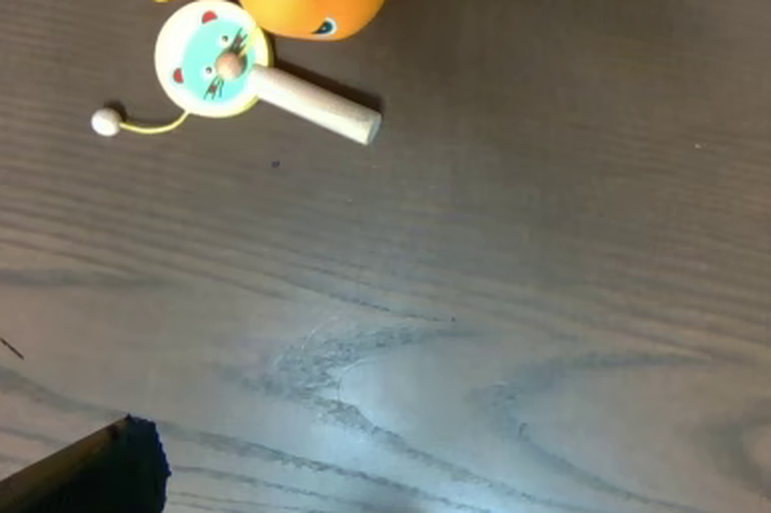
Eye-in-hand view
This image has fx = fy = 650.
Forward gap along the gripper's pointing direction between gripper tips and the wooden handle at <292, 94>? around 0.203 m
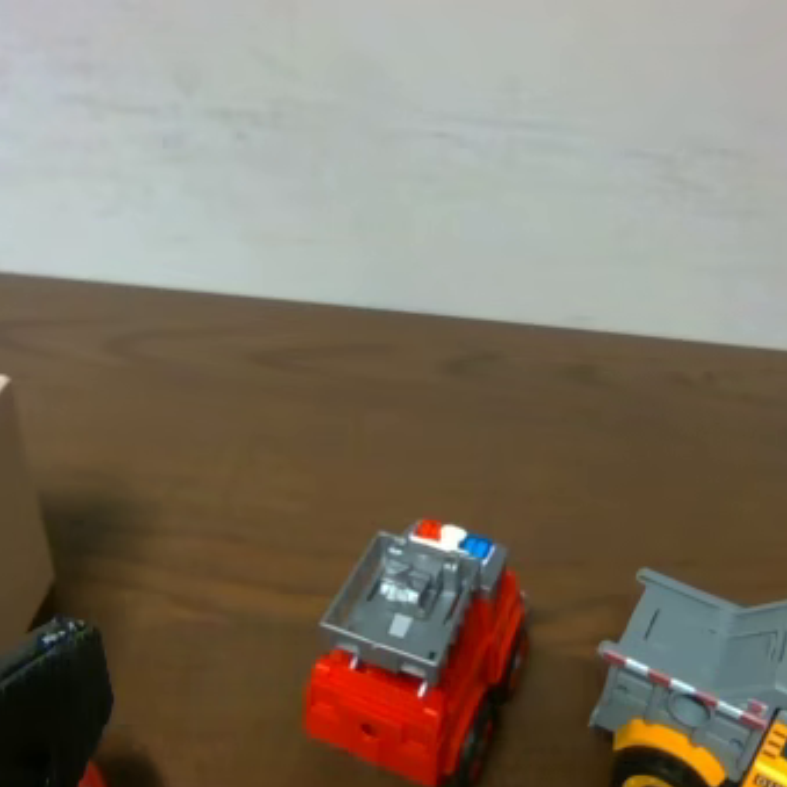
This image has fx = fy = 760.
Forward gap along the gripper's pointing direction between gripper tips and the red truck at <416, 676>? around 0.102 m
